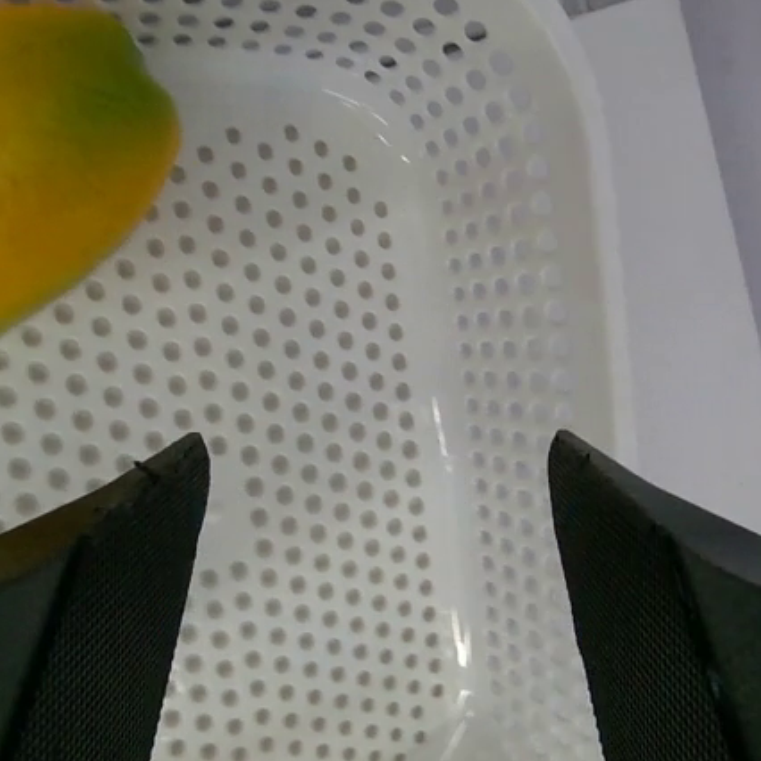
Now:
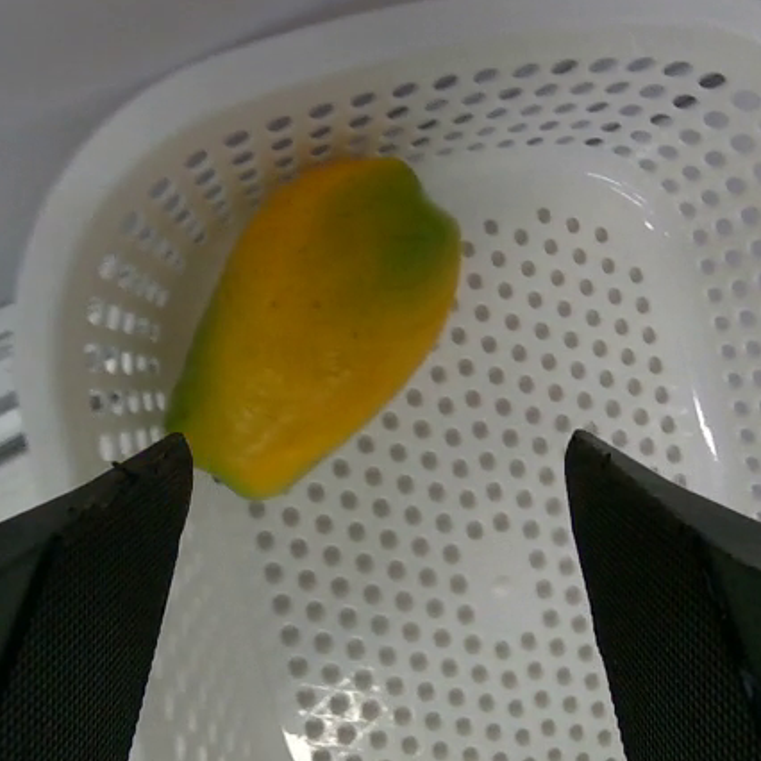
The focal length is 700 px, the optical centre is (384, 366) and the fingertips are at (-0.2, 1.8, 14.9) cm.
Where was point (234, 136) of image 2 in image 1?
out of view
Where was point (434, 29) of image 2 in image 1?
out of view
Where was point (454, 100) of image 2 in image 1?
out of view
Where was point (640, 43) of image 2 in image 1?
out of view
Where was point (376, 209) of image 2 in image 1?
[67, 51]
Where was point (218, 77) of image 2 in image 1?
out of view
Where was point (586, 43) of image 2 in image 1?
out of view
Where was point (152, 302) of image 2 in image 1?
out of view
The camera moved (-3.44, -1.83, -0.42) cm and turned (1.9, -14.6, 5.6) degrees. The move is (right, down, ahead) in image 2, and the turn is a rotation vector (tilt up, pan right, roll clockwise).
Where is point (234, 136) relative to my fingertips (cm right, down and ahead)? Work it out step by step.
In image 1: out of view, so can't triangulate
Depth ≈ 16.9 cm
Right of the camera = (x − centre x) × depth ÷ focal length = (234 − 384) × 16.9 ÷ 700 = -3.6 cm
Down from the camera = (y − centre y) × depth ÷ focal length = (136 − 366) × 16.9 ÷ 700 = -5.6 cm
Offset = (right, down, depth) − fingertips = (-3.6, -5.6, 16.9) − (-0.2, 1.8, 14.9) = (-3.4, -7.4, 2.0) cm
Between the fingers? no
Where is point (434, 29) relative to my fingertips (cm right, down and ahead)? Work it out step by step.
In image 1: out of view, so can't triangulate
Depth ≈ 16.1 cm
Right of the camera = (x − centre x) × depth ÷ focal length = (434 − 384) × 16.1 ÷ 700 = 1.2 cm
Down from the camera = (y − centre y) × depth ÷ focal length = (29 − 366) × 16.1 ÷ 700 = -7.8 cm
Offset = (right, down, depth) − fingertips = (1.2, -7.8, 16.1) − (-0.2, 1.8, 14.9) = (1.4, -9.6, 1.2) cm
Between the fingers? no
